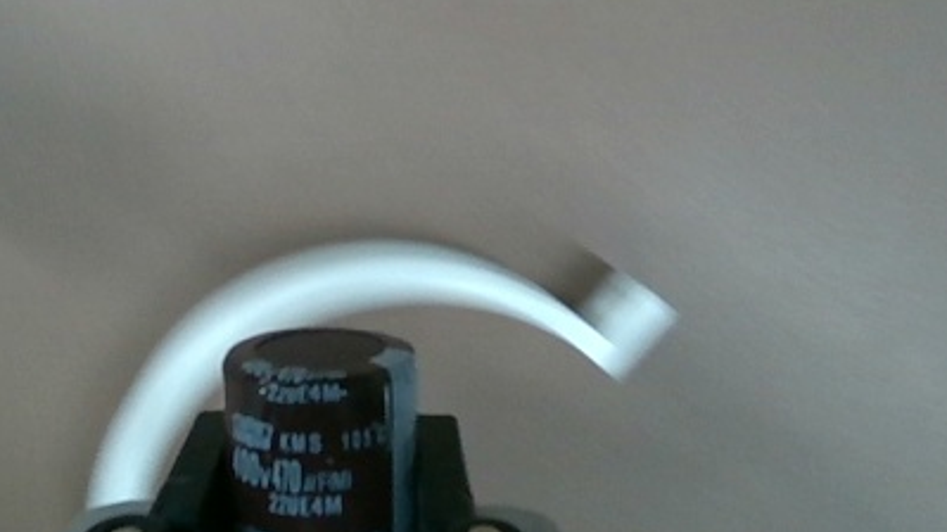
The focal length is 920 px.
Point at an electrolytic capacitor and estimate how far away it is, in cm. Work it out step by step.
Location: (312, 492)
Opposite edges: (235, 510), (413, 505)
Apparent size = √((413 - 235)² + (510 - 505)²) = 178 px
Actual size ≈ 2.6 cm
Depth = focal length · actual size / apparent size = 920 · 2.6 / 178 = 13.4 cm
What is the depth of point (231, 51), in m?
0.257
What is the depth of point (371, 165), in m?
0.262
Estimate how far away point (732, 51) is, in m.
0.264
